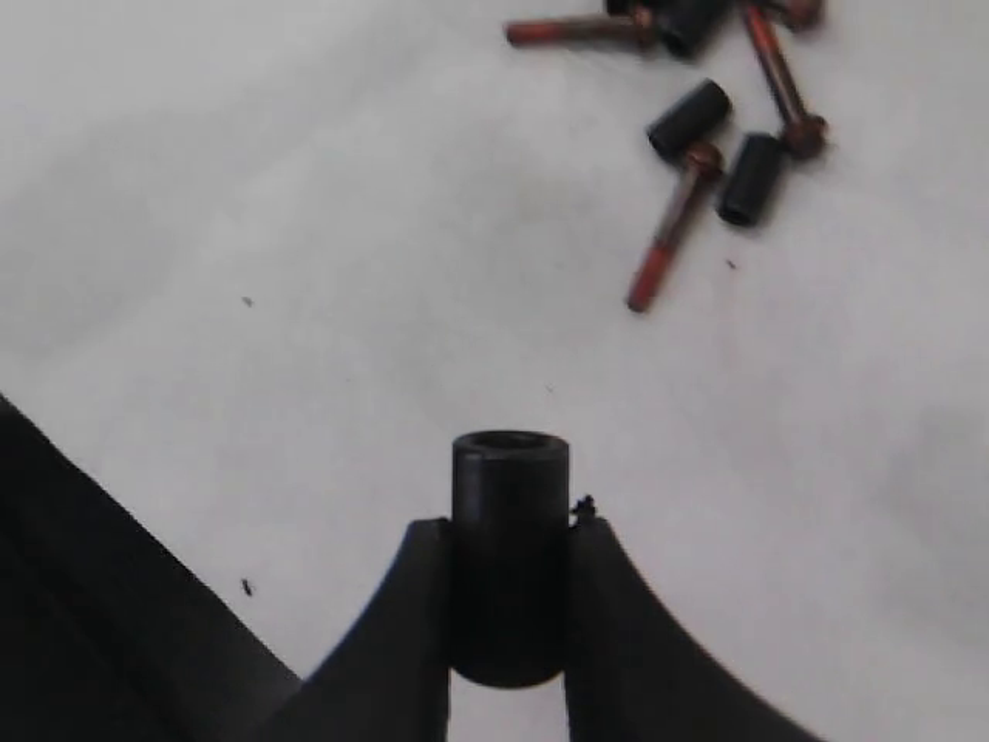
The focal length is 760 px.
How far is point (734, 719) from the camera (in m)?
0.07
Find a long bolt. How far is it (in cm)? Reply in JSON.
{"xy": [637, 27], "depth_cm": 34.3}
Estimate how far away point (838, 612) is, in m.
0.28
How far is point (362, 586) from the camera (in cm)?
33.8
